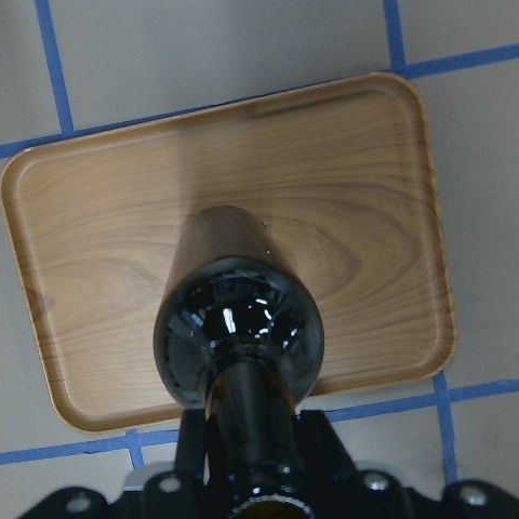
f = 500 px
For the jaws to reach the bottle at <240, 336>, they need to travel 0.00 metres to the left, 0.03 metres up and 0.03 metres forward.
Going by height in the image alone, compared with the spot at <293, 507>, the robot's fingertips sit higher.
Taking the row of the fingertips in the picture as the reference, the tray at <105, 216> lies above it.
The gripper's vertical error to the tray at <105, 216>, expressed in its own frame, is 0.07 metres up.
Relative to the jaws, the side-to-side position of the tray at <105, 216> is 0.09 metres to the left.
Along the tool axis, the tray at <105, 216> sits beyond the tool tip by 0.22 metres.
